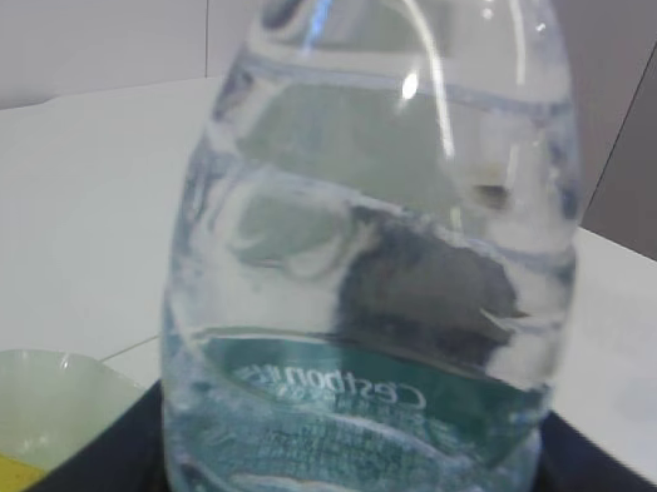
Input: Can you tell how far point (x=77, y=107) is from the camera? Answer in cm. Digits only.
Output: 99.5
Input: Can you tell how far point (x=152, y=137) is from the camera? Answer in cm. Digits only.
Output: 93.3
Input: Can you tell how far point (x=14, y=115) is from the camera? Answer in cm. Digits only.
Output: 93.5
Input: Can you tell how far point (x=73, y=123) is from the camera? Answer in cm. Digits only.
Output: 94.0
